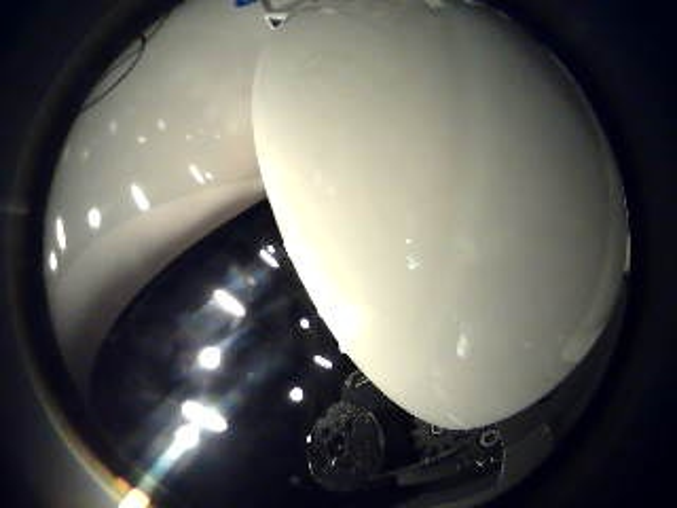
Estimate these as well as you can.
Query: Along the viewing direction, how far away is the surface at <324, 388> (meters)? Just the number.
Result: 3.222
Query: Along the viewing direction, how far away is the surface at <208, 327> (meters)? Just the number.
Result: 2.284
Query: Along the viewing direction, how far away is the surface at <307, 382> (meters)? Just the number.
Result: 3.055
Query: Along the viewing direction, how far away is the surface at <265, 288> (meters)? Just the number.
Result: 3.753
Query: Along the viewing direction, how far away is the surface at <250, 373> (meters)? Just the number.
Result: 2.349
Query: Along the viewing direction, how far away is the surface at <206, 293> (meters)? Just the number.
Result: 2.588
